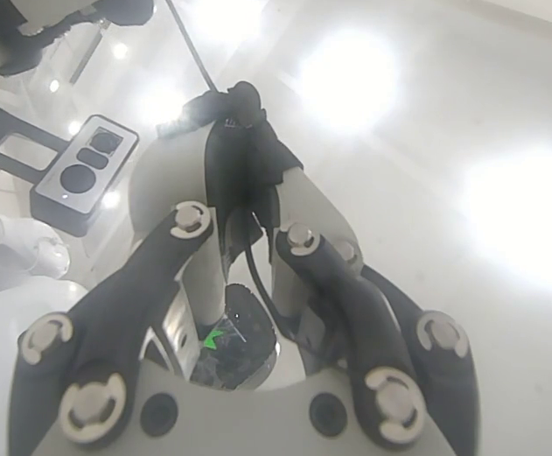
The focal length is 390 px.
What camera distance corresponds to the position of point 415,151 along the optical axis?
8.986 feet

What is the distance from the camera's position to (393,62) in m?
2.828

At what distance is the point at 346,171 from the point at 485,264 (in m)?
1.121

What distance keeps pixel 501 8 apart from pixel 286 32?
1.872 meters

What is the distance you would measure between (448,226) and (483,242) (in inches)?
8.85

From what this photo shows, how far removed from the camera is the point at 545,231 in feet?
6.299

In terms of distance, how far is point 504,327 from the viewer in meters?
2.381

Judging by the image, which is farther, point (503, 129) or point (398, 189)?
point (398, 189)

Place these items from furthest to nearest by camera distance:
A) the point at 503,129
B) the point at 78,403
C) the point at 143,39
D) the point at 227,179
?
the point at 143,39 > the point at 503,129 > the point at 227,179 > the point at 78,403

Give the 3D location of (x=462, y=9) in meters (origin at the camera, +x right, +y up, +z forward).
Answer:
(1.274, 1.502, 2.455)

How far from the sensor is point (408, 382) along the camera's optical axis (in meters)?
0.076

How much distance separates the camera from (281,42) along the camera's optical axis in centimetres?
351.3

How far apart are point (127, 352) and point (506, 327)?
8.732 feet

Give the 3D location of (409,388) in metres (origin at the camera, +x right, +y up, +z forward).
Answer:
(0.022, -0.025, 0.075)

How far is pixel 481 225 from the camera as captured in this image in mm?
2365

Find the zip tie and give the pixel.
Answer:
(178, 19)

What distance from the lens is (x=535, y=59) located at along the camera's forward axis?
7.625 ft

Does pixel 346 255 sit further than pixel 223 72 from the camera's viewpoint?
No
